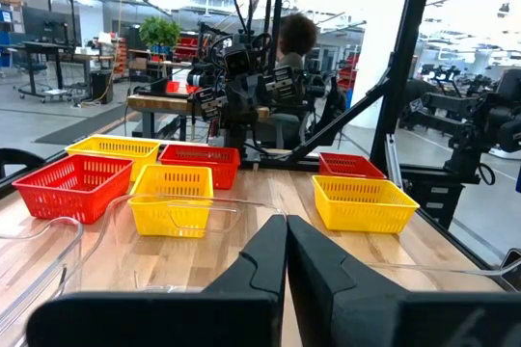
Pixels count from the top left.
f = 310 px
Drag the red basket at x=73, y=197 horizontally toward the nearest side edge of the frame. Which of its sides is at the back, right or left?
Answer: right
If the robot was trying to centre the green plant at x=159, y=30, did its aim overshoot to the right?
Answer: yes
